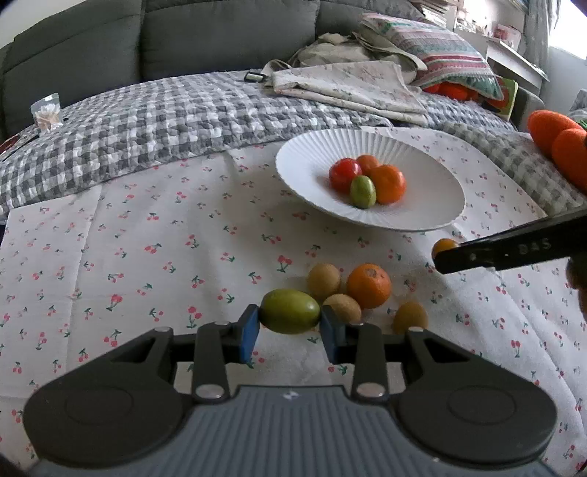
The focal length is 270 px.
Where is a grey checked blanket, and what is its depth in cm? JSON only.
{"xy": [165, 121], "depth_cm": 33.7}
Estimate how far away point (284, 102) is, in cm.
40.3
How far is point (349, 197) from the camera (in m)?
0.281
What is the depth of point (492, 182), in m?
0.322
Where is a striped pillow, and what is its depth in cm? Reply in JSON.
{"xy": [451, 55], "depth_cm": 49.0}
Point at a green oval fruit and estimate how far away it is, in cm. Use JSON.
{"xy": [292, 309], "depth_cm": 13.4}
